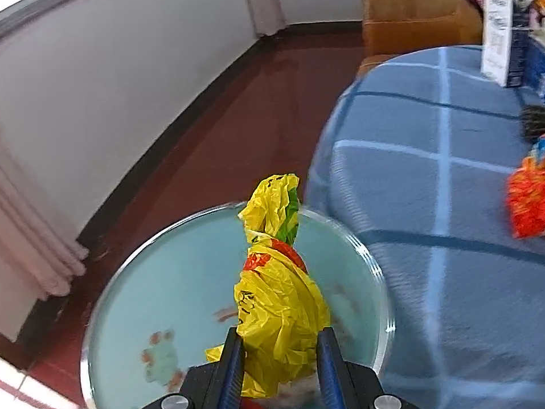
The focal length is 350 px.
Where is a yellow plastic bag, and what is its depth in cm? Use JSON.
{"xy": [283, 310], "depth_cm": 12.0}
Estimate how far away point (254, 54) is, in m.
2.174
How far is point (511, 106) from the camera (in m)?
0.325
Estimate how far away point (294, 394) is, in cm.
35.3
